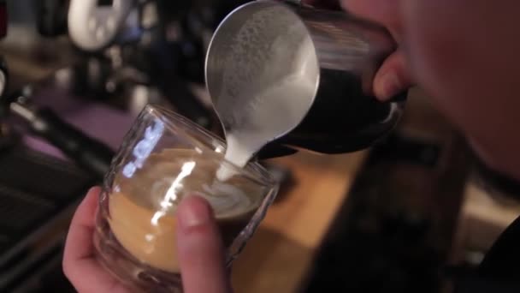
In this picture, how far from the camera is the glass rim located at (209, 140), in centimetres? around 45.3 cm
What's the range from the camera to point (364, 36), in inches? around 17.4 in
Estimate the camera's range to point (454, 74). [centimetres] around 31.5 cm
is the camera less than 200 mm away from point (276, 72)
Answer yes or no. no
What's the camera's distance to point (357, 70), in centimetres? around 43.7 cm
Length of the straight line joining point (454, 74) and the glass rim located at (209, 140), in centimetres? around 16.8 cm
